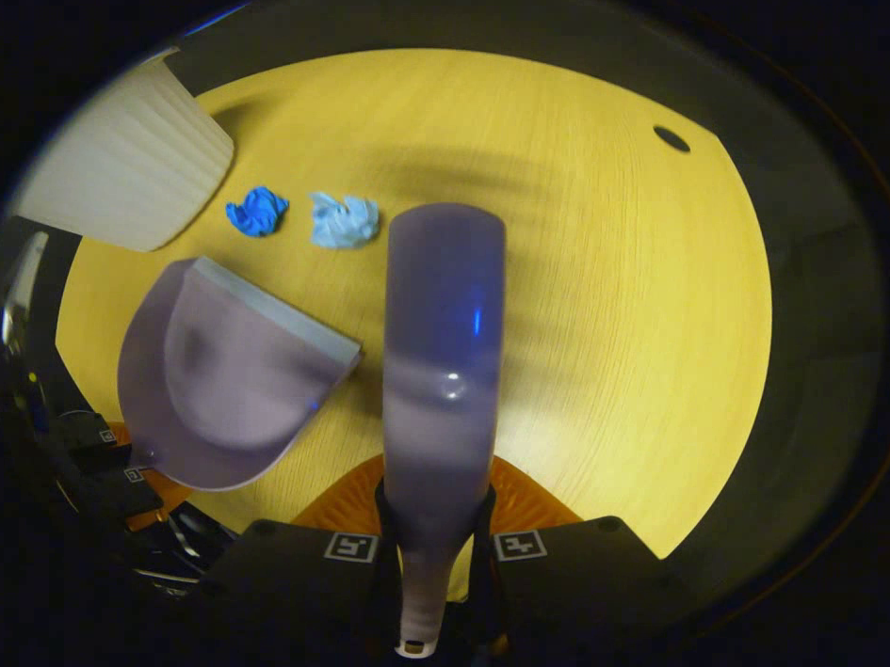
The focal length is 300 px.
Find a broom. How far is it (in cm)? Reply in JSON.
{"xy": [443, 348], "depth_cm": 8.2}
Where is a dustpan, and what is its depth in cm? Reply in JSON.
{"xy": [228, 395], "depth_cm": 19.4}
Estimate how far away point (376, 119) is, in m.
0.20
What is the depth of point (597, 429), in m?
0.18
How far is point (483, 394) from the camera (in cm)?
8.6
